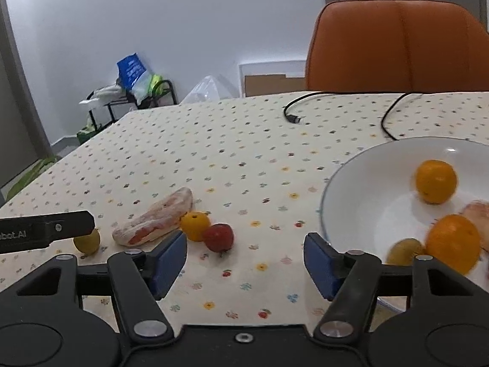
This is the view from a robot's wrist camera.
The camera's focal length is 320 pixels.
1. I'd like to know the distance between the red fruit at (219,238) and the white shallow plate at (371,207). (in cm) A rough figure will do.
Straight line: 12 centimetres.
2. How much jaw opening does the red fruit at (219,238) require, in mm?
That'd be about 24 millimetres.
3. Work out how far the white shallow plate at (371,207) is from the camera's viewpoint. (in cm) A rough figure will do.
It's 24 centimetres away.
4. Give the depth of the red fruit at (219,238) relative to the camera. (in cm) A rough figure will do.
That's 24 centimetres.
